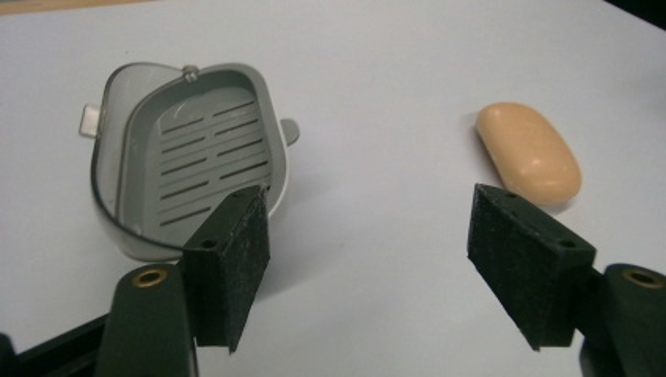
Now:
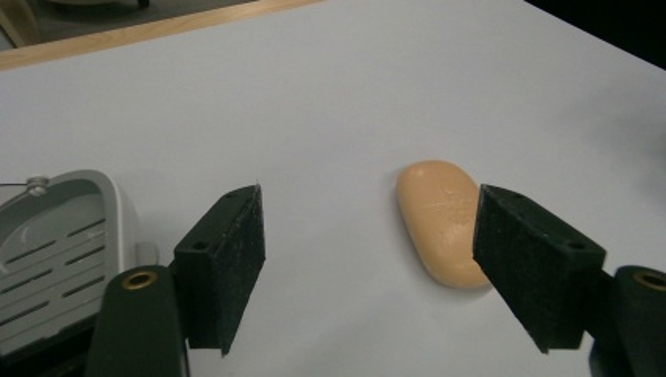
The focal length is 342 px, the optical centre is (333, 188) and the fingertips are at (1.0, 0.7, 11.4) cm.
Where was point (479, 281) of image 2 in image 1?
[559, 197]
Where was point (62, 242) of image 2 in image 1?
[209, 120]
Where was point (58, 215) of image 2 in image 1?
[205, 100]
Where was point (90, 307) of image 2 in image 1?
[244, 162]
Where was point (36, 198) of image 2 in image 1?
[188, 84]
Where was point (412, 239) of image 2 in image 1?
[493, 160]
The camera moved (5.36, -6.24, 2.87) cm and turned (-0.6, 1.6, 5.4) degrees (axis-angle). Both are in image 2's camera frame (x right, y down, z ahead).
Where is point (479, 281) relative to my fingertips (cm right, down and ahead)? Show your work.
Match in image 1: (559, 197)
Lens distortion: small
Corrected for the turn = (559, 197) rotated by (0.6, -1.6, -5.4) degrees = (545, 173)
Disparity in y = 173 - 281 = -108 px
Pixels from centre = 173 - 188 = -15 px
Depth = (focal length · move down - pixels from centre · move ahead) / disparity = (342 · (-6.24) - (-15) · 2.87) / (-108) = (-2134.08 - (-43.05)) / (-108) = -2091.03 / (-108) = 19.4 cm
Right of the camera = (x - centre x) · depth / focal length = (479 - 333) · 19.4 / 342 = 8.3 cm
Down from the camera = (y - centre y) · depth / focal length = (281 - 188) · 19.4 / 342 = 5.3 cm
From the fingertips = (right, down, depth) - fingertips = (8.3, 5.3, 19.4) - (1.0, 0.7, 11.4) = (7.3, 4.6, 8.0) cm
Would the fingertips close on that exact spot? no
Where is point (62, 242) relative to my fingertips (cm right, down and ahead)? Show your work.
Match in image 1: (209, 120)
Lens distortion: small
Corrected for the turn = (209, 120) rotated by (0.6, -1.6, -5.4) degrees = (192, 128)
Disparity in x = 192 - 62 = 130 px
Pixels from centre = 192 - 333 = -141 px
Depth = (focal length · move right - pixels from centre · move ahead) / disparity = (342 · 5.36 - (-141) · 2.87) / 130 = (1833.12 - (-404.67)) / 130 = 2237.79 / 130 = 17.2 cm
Right of the camera ≈ -13.8 cm
Down from the camera ≈ 2.7 cm
From the fingertips = (right, down, depth) - fingertips = (-13.8, 2.7, 17.2) - (1.0, 0.7, 11.4) = (-14.8, 2.0, 5.8) cm
Would the fingertips close on that exact spot? no
